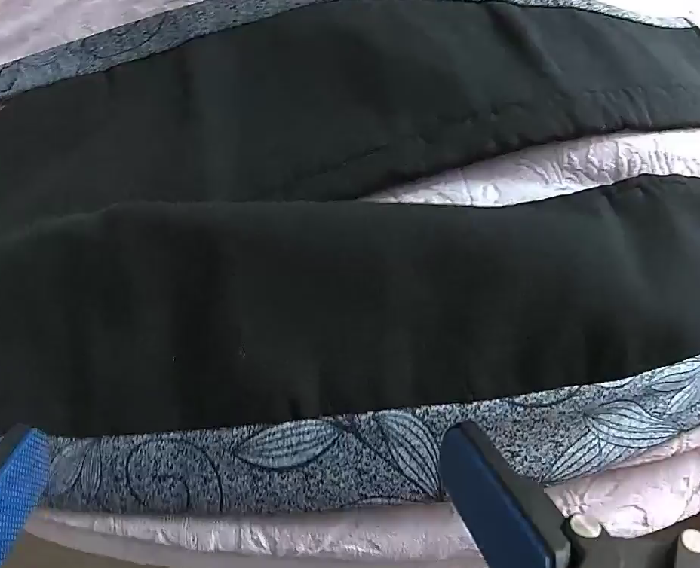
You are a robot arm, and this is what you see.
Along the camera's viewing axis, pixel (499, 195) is 226mm out.
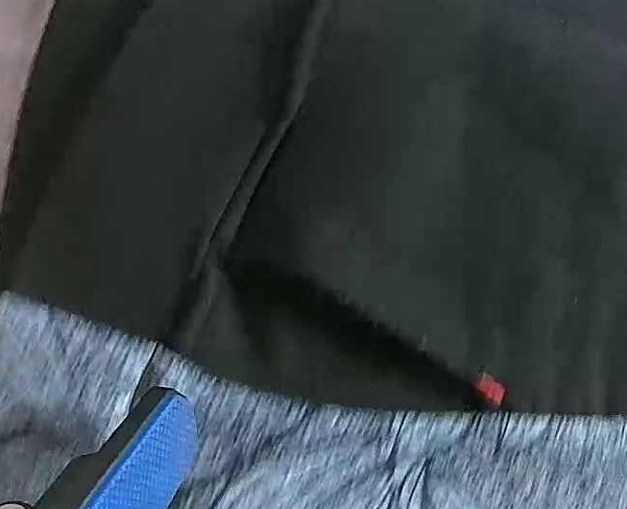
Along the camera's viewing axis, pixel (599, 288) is 156mm out.
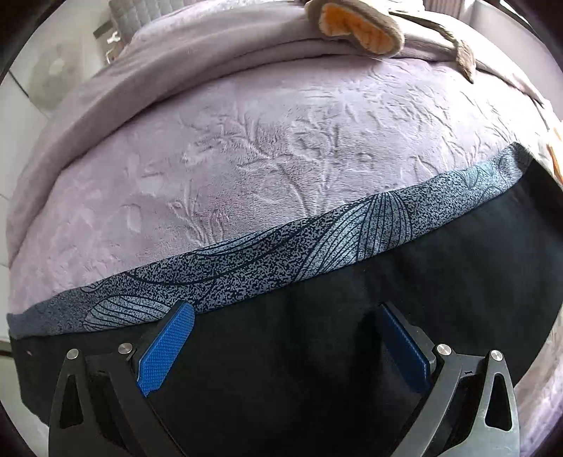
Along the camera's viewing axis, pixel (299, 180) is 131mm out.
